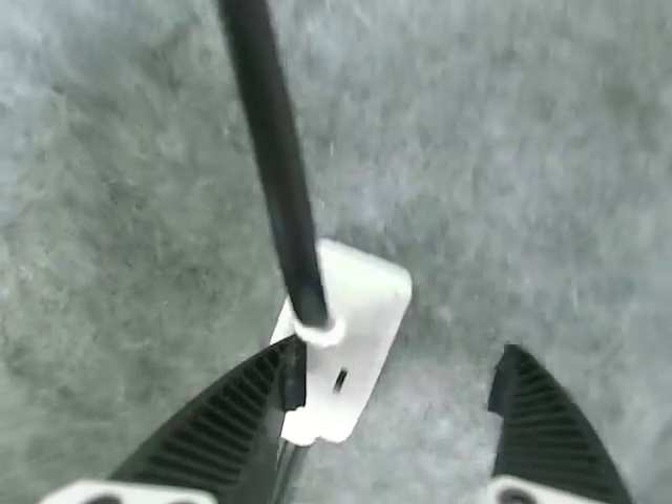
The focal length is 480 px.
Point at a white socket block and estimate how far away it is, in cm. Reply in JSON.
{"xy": [344, 347], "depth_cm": 14.4}
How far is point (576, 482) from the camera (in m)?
0.079
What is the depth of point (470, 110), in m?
0.128
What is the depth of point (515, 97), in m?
0.126
